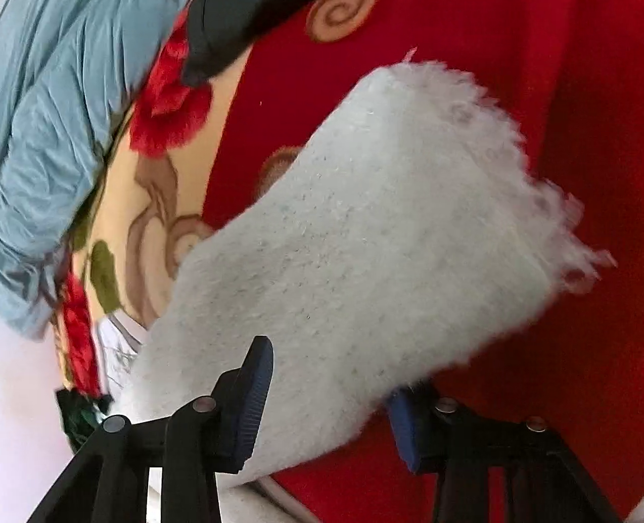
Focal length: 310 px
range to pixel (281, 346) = 119 mm
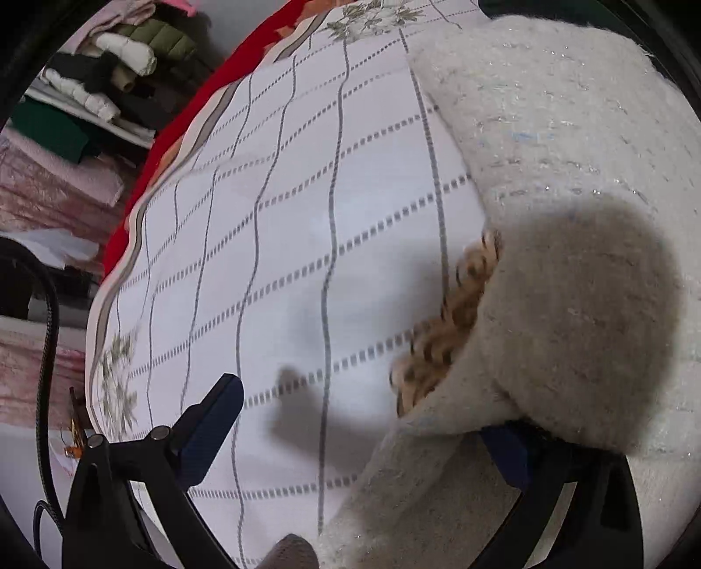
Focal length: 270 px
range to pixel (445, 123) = 128 mm
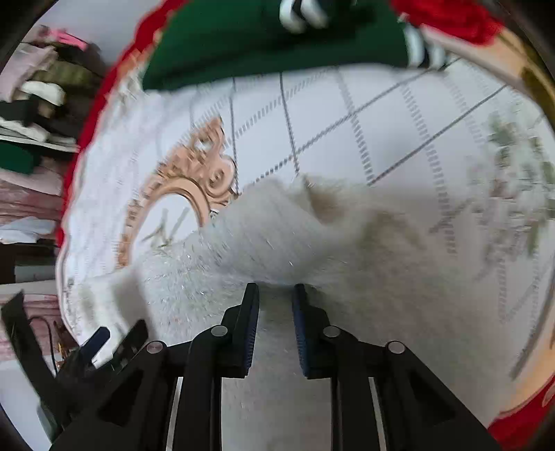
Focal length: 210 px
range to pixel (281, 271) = 117 mm
